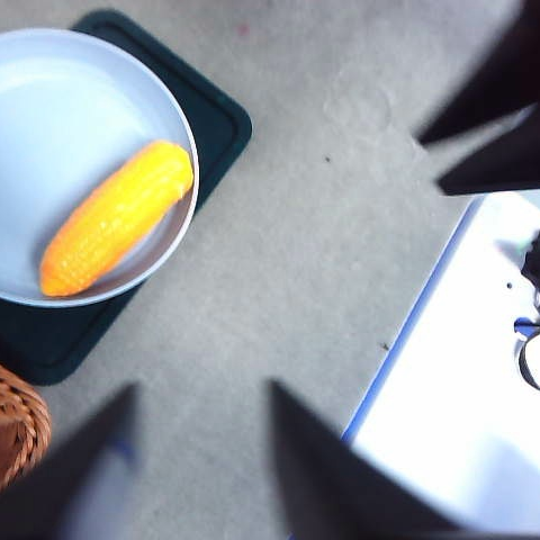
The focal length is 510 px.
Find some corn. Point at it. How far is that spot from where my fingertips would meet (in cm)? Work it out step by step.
Where the fingertips would meet: at (208, 393), depth ~ 12.3 cm
Corn: at (118, 215), depth ~ 34.5 cm
Ahead = object depth - fingertip depth = 34.5 - 12.3 = 22.2 cm
Right of the fingertips ~ -5.9 cm
Down from the fingertips ~ -6.7 cm
Straight-line distance = sqrt(ahead**2 + right**2 + down**2) = sqrt(22.2**2 + (-5.9)**2 + (-6.7)**2) = 23.9 cm
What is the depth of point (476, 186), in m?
0.193
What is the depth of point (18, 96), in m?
0.390
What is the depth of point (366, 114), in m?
0.455
